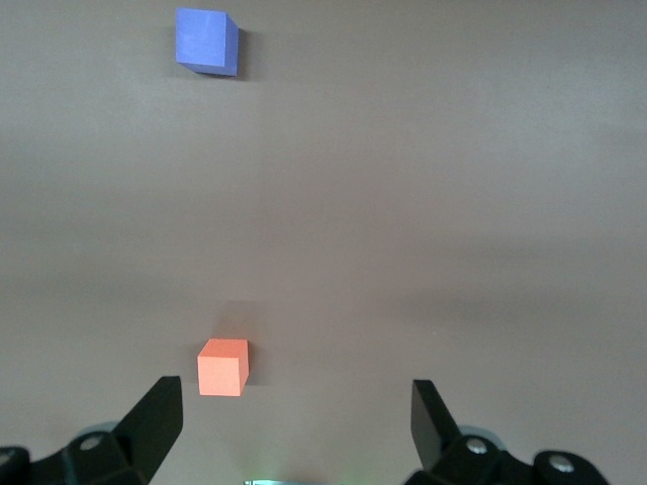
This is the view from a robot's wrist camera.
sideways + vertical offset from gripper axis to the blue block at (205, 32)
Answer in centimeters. 12.8 centimeters to the left, 27.3 centimeters up
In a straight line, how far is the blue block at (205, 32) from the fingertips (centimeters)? 44.7 centimeters
